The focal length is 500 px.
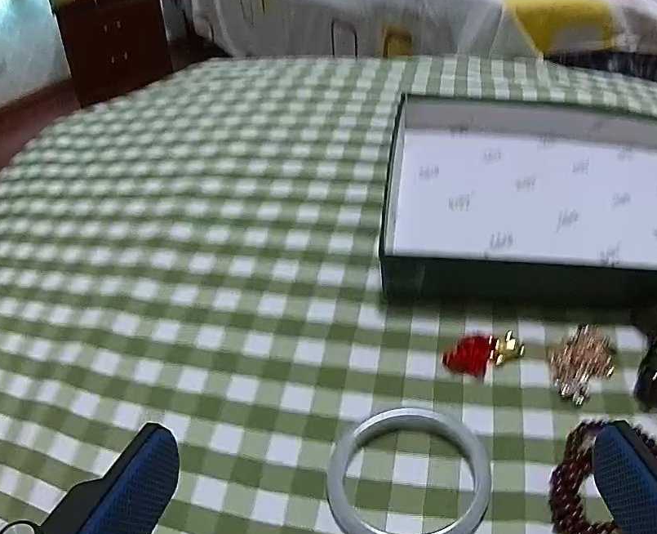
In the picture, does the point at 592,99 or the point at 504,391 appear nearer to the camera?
the point at 504,391

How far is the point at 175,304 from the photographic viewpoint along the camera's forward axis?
29.4 centimetres

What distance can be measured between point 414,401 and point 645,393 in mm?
119

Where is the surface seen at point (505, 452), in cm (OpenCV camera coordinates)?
(7.8, 8.3, 20.4)

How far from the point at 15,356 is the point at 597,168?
0.451 m

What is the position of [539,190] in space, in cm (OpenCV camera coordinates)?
(15.4, -5.8, 34.4)

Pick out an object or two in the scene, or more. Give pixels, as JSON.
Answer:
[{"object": "pale jade bangle", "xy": [336, 484]}, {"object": "dark red bead bracelet", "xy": [575, 496]}]

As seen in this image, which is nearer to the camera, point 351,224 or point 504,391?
point 504,391

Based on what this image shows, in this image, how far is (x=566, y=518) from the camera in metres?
0.172

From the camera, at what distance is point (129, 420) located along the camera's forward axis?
0.773 feet

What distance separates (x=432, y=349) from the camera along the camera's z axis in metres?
0.252

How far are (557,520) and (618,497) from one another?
108 mm

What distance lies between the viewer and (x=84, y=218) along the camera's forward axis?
0.378 meters

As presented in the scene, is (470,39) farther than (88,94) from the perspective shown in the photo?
No

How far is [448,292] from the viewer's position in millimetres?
266

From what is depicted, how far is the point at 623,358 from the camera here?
0.760 feet

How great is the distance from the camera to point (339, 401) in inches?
9.26

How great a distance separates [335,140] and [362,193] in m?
0.086
